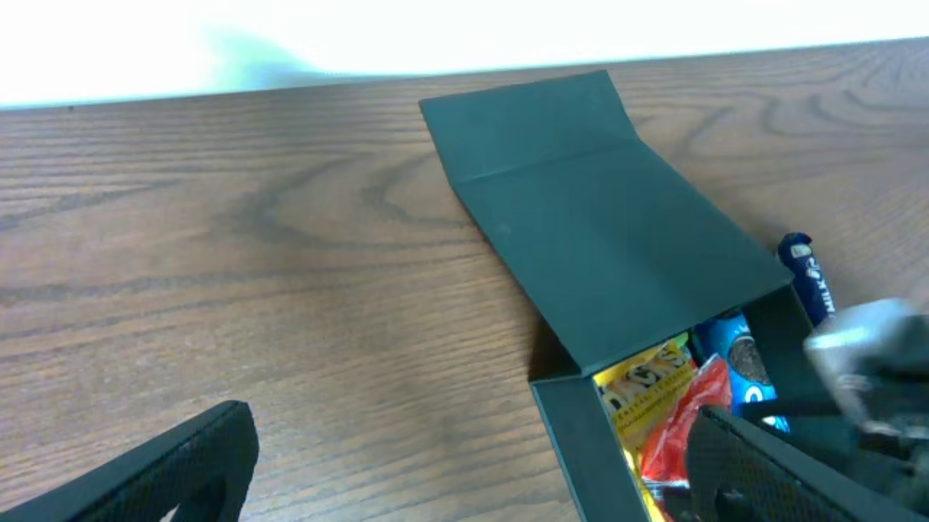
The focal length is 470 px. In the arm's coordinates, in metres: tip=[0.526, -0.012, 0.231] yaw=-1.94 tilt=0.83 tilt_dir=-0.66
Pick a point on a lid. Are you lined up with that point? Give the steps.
Lid: at (630, 260)
Where the gripper would land, going straight down: (357, 424)
Gap right in the picture: about 0.178 m
Gap up in the picture: about 0.115 m
Picture right, in the arm's axes = (cos(yaw), sin(yaw)) = (cos(-1.94), sin(-1.94)) = (-0.361, -0.933)
Picture up, in the arm's axes = (-sin(yaw), cos(yaw)) = (0.933, -0.361)
Move = gap right * picture right + gap up * picture up = 0.178 * (-0.361, -0.933) + 0.115 * (0.933, -0.361) = (0.043, -0.208) m
Goal = tip + move = (0.526, -0.012) + (0.043, -0.208) = (0.569, -0.220) m
Length of the move = sqrt(0.043^2 + (-0.208)^2) = 0.212 m
Lined up (within 0.02 m)? 0.212 >= 0.02, so no
